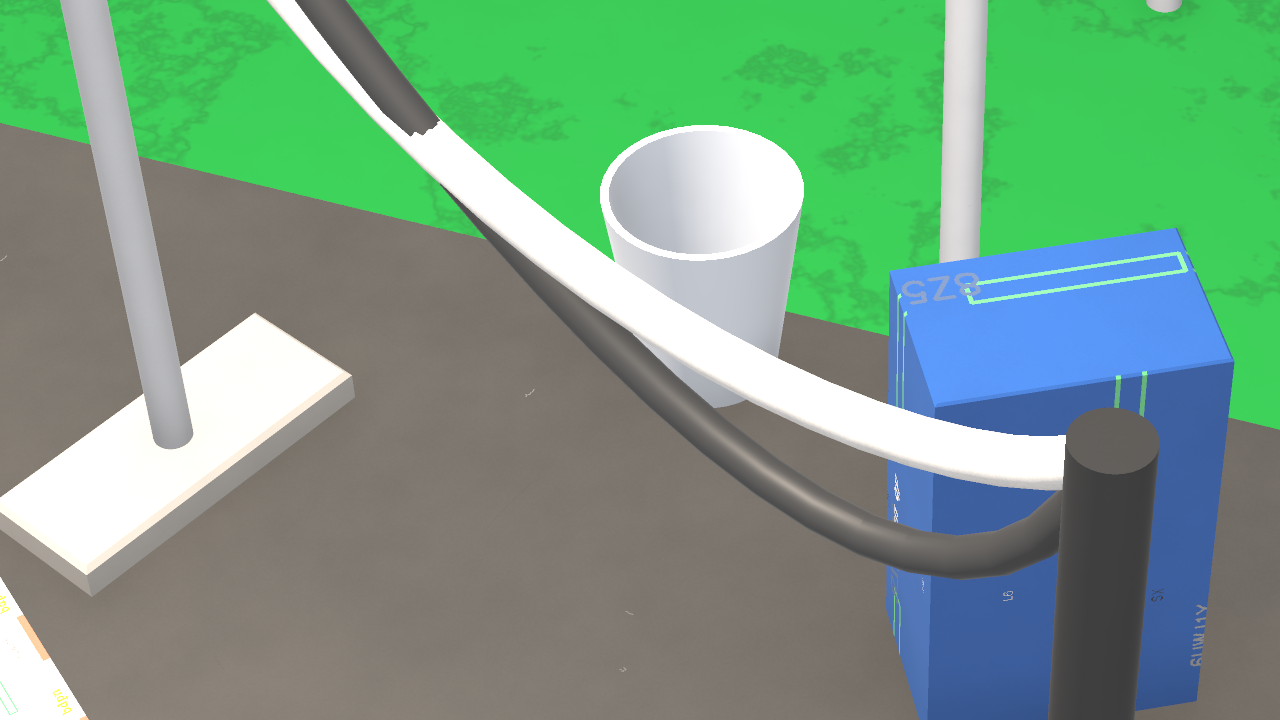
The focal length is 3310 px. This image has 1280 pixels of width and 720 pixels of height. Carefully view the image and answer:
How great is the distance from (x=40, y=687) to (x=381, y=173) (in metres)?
1.426

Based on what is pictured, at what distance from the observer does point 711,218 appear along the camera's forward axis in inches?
46.42

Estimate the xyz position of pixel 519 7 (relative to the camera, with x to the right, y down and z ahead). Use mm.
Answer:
(-96, -281, 2635)

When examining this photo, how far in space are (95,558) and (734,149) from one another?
26.2 centimetres

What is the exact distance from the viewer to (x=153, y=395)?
1.132 meters

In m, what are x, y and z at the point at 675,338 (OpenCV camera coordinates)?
(0.009, -0.006, 0.882)

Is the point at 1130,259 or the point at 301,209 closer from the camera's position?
the point at 1130,259

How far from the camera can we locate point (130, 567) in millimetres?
1128

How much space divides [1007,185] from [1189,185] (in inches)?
5.27

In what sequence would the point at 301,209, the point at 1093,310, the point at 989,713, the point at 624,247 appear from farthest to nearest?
the point at 301,209, the point at 624,247, the point at 989,713, the point at 1093,310

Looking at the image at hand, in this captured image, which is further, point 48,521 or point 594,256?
point 48,521

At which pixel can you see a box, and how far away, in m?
(1036, 379), 0.957 m

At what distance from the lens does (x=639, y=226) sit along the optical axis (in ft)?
3.830

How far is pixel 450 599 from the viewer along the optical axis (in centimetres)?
111.4

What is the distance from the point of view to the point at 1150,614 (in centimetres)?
103.3

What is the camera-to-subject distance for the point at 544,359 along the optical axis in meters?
1.195

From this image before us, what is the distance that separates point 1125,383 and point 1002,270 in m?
0.057

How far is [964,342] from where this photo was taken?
96.9 cm
